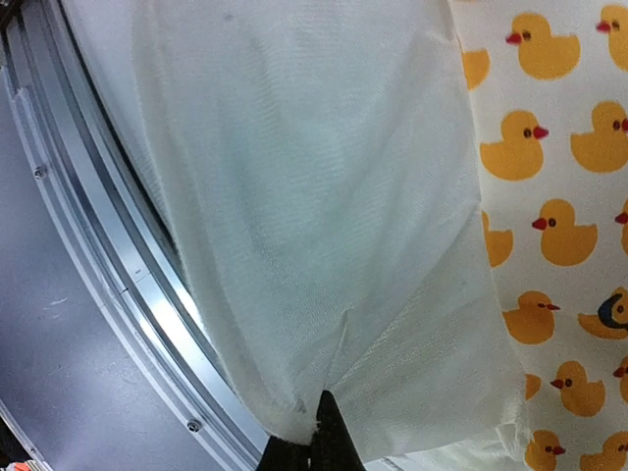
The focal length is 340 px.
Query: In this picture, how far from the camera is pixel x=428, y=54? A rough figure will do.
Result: ~16 cm
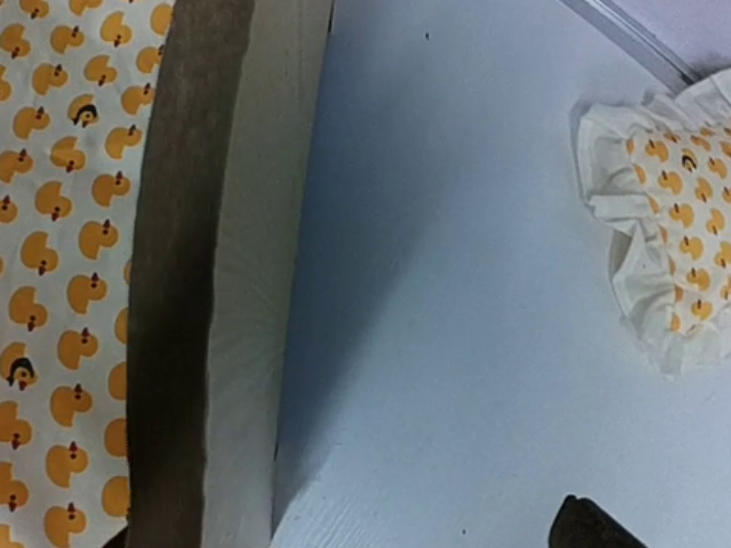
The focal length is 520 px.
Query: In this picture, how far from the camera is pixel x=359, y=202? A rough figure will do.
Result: ~32 cm
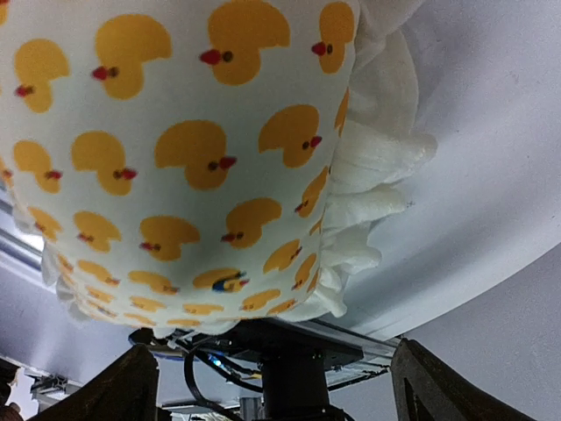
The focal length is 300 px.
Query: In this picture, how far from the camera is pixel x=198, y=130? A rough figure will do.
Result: ~6 cm
